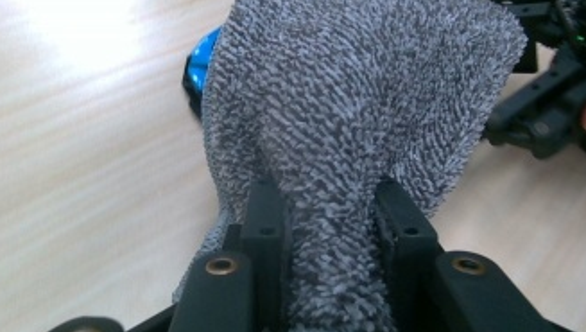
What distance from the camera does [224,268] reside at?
0.07m

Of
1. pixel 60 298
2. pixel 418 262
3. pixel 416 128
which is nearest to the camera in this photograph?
pixel 418 262

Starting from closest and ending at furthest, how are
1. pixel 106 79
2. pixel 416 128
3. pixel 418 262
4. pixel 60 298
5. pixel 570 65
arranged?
pixel 418 262
pixel 416 128
pixel 60 298
pixel 570 65
pixel 106 79

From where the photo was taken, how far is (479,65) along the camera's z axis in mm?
100

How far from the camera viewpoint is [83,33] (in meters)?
0.23

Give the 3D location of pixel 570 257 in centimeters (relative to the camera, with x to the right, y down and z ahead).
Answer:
(15.3, 5.1, 21.4)

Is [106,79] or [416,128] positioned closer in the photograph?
[416,128]

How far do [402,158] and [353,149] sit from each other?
16mm

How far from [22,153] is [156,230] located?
76 mm

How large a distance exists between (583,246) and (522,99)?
0.315 feet

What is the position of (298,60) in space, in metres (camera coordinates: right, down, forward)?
(0.001, -0.026, 0.096)

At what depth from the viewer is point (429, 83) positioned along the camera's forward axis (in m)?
0.10

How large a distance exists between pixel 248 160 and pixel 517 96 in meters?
0.16

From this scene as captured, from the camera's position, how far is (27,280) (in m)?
0.15

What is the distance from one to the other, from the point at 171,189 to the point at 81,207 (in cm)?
4.0

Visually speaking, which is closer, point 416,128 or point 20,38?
point 416,128

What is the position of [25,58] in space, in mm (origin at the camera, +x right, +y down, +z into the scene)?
(-149, -60, 214)

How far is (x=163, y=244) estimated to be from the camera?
0.564ft

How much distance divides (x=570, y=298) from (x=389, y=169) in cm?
17.2

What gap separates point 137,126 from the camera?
205 mm

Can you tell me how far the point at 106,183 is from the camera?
7.18 inches

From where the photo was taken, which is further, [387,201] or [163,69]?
[163,69]

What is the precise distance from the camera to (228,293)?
0.06 metres
